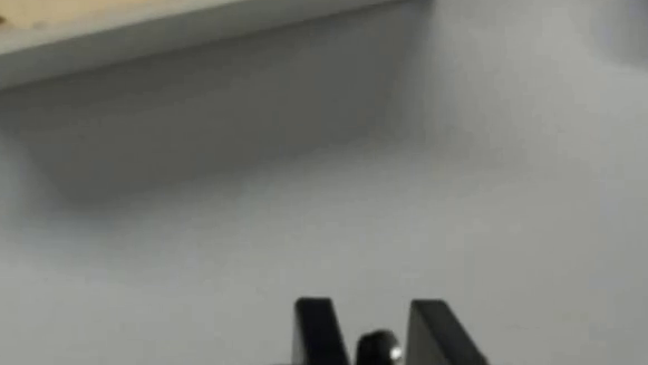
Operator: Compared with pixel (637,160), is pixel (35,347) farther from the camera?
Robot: No
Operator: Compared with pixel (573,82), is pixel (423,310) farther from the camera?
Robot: No
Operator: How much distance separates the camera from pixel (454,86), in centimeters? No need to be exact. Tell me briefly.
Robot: About 25 cm from the camera.
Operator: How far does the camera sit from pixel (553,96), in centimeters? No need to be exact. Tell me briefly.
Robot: 26 cm from the camera.
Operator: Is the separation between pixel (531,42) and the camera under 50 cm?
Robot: Yes
